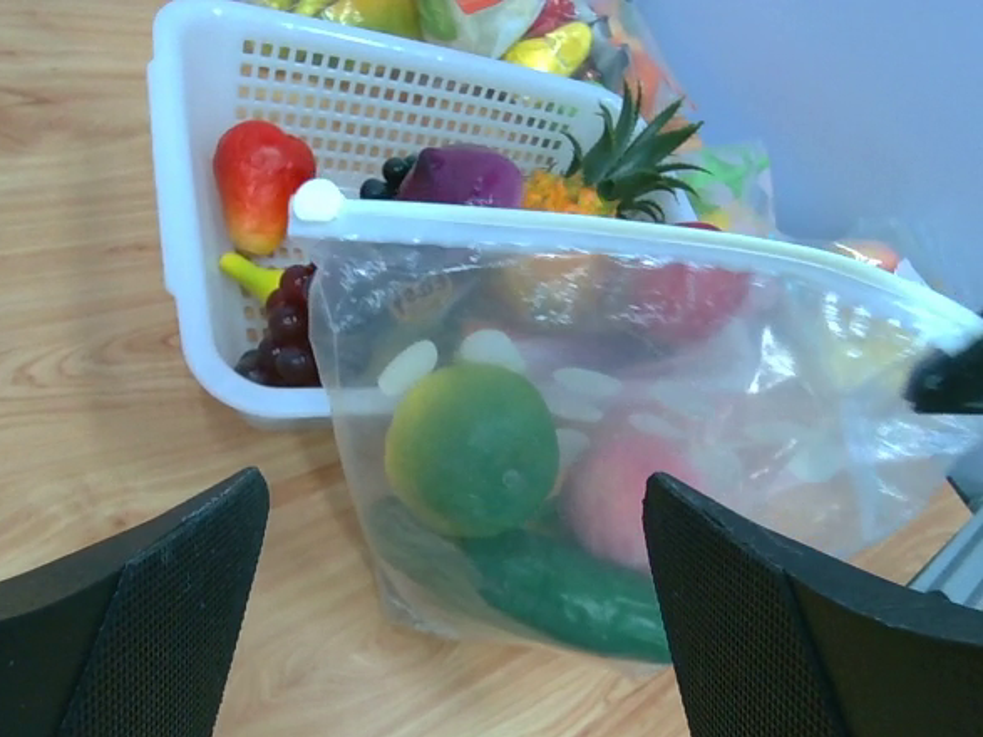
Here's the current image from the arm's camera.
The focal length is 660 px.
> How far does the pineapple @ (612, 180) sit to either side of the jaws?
It comes to 10.2 cm to the right.
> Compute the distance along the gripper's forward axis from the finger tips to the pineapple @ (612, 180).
31.7 cm along the approach axis.
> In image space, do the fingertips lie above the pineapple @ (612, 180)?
No.
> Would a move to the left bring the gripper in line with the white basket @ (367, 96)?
Yes.
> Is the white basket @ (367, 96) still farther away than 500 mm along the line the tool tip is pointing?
No.
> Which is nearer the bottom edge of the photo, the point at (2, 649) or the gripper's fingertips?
The point at (2, 649) is nearer the bottom of the photo than the gripper's fingertips.
